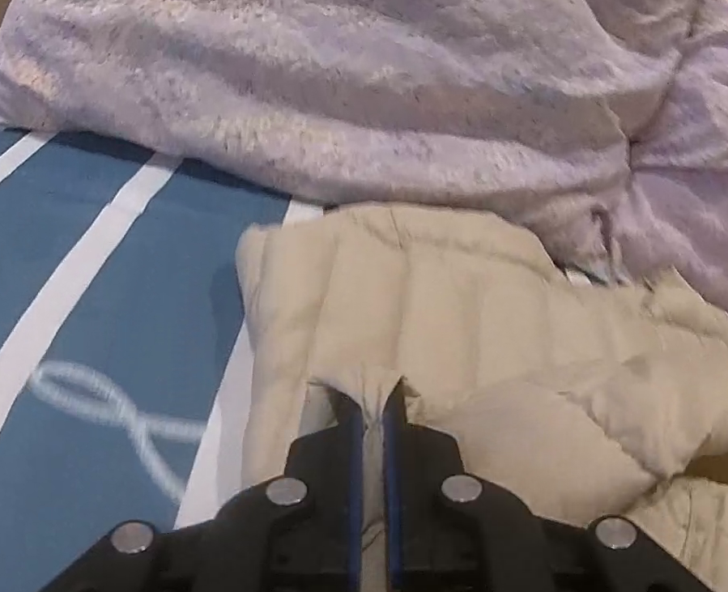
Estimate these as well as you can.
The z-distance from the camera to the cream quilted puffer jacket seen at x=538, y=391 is 13.9cm.
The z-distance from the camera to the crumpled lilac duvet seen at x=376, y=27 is 35.0cm.
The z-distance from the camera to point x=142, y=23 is 32.4cm.
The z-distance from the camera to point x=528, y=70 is 35.7cm.
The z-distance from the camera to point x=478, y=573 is 6.4cm.
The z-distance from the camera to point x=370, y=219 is 33.6cm.
